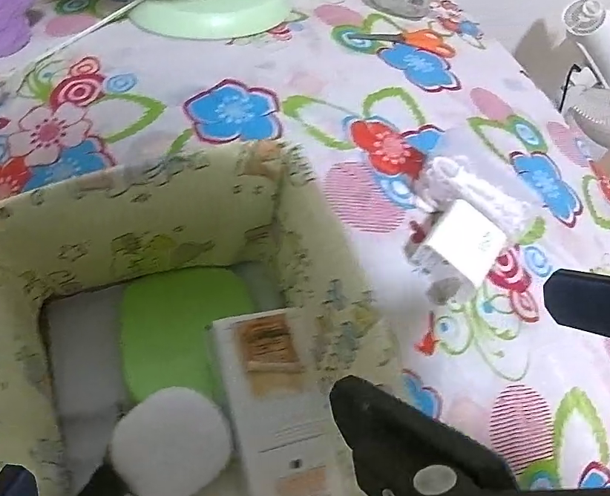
### Range to the spot at pixel column 201, row 311? [cm]
23.4

### Range to the spot at pixel column 588, row 285? [cm]
12.7

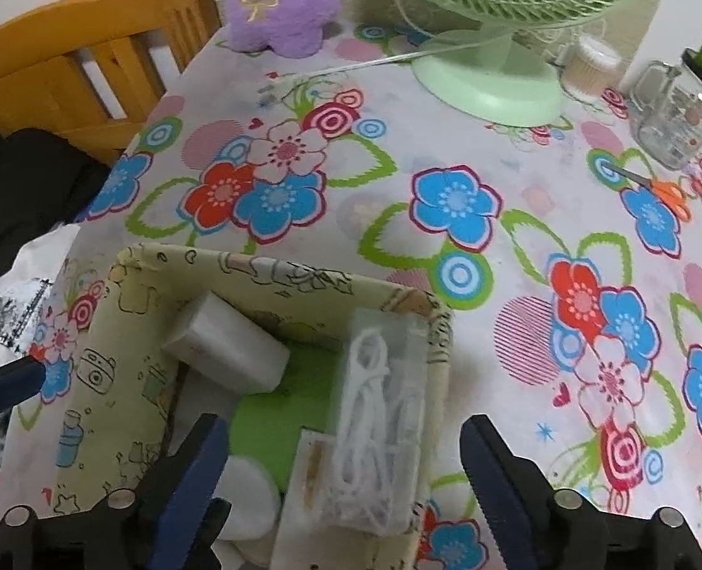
### Range to the spot at pixel column 220, row 379? [cm]
20.5

### Range to the spot at pixel column 282, row 58? [cm]
39.3

